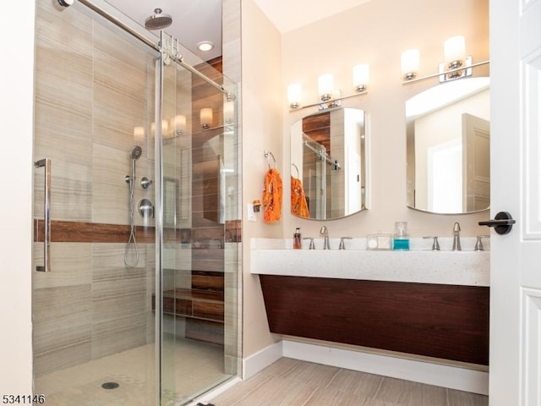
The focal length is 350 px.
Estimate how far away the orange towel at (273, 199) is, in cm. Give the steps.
Edges: (273, 168), (270, 223)
True span ≈ 40.7 cm
Span in the image = sqrt((273 - 270)^2 + (223 - 168)^2) = 55 px
Depth = focal length * true span / span in the image = 350 * 40.7 / 55 = 259.0 cm
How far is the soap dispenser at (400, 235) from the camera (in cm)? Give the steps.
Edges: (401, 221), (401, 250)
True span ≈ 19.4 cm
Span in the image = 250 - 221 = 29 px
Depth = focal length * true span / span in the image = 350 * 19.4 / 29 = 234.1 cm
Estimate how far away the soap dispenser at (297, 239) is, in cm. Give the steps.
Edges: (297, 227), (297, 249)
True span ≈ 17.1 cm
Span in the image = 249 - 227 = 22 px
Depth = focal length * true span / span in the image = 350 * 17.1 / 22 = 272.0 cm
